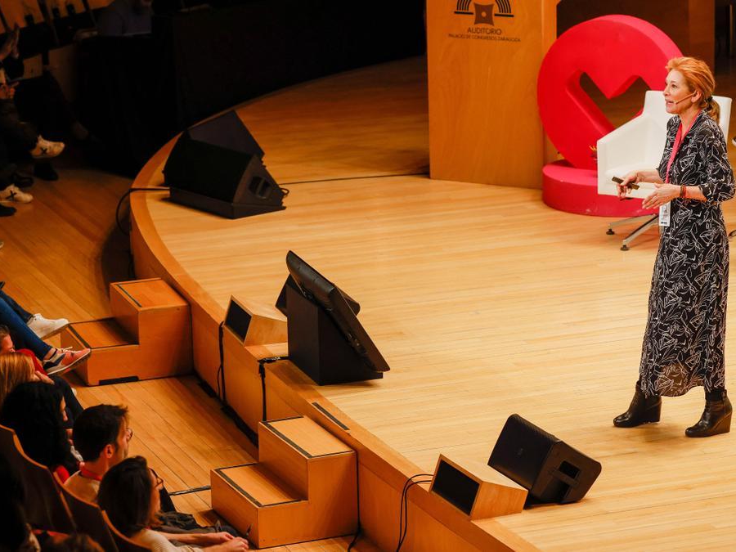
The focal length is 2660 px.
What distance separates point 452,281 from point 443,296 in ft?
1.13

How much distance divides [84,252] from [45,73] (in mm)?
3353

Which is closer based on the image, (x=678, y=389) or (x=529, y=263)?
(x=678, y=389)

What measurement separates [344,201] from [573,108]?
1.51m

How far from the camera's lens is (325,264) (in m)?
12.1

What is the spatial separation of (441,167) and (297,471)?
20.2ft

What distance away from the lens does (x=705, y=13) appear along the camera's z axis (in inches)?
750

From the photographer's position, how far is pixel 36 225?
1533 centimetres

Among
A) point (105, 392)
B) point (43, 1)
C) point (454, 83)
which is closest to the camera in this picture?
point (105, 392)

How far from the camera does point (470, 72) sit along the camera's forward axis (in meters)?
14.1

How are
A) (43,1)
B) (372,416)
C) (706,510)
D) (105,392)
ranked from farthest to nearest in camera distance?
1. (43,1)
2. (105,392)
3. (372,416)
4. (706,510)

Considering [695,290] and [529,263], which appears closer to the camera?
[695,290]

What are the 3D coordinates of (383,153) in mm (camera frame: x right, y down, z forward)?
(96, -738, 15987)

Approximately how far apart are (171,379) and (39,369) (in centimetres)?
277

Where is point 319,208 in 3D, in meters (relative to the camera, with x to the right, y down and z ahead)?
(-0.25, -0.35, 13.85)

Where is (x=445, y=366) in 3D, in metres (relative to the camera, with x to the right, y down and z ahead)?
(0.28, 0.33, 9.72)

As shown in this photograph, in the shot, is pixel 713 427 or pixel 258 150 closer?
pixel 713 427

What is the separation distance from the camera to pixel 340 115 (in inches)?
712

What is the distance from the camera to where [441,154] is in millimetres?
14616

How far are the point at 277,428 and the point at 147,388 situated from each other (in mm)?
2458

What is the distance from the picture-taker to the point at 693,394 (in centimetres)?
915

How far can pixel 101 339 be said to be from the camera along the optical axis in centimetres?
1156

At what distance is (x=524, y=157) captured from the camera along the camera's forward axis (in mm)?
14169
